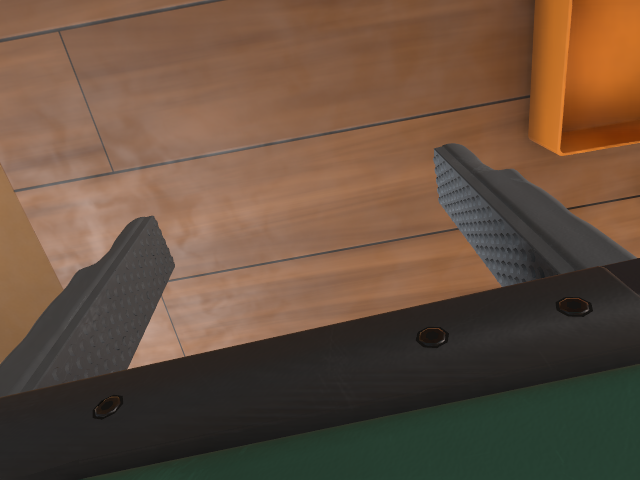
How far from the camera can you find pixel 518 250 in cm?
11.2

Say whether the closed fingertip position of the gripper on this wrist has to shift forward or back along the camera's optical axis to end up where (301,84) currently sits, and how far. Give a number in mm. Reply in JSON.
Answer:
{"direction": "forward", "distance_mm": 213}

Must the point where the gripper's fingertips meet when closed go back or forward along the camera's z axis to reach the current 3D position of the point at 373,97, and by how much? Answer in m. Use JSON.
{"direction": "forward", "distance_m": 0.222}

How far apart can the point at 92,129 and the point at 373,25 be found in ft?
0.838

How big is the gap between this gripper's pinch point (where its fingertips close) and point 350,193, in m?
0.266

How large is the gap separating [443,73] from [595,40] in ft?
0.429

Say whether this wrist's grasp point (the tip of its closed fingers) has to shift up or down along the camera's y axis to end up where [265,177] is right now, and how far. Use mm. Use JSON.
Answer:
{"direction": "up", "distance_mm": 46}

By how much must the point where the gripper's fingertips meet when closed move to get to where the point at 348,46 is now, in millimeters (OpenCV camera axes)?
(32, -149, 202)

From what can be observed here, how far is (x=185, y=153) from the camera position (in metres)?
0.418

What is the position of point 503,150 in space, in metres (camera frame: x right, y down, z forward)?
(0.173, -0.084, 0.438)

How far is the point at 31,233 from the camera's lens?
1207 millimetres

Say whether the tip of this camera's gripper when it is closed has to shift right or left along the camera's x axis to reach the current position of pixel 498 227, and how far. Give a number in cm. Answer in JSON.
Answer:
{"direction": "right", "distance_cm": 5.6}

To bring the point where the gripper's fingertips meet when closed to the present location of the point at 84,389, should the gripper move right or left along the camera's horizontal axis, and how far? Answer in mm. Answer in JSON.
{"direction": "left", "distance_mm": 30}

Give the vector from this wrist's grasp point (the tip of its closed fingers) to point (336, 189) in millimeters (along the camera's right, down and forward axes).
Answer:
(24, -36, 258)

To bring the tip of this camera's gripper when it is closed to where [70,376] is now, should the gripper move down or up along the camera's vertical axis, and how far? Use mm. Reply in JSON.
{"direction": "down", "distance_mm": 45}

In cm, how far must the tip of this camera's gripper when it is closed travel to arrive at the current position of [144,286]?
6.4

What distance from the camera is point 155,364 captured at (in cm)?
7.8

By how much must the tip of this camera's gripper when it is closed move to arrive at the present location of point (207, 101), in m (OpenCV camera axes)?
(-0.088, -0.107, 0.214)

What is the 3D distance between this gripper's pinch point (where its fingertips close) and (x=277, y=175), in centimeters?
25.5

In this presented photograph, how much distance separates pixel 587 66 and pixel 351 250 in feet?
0.878
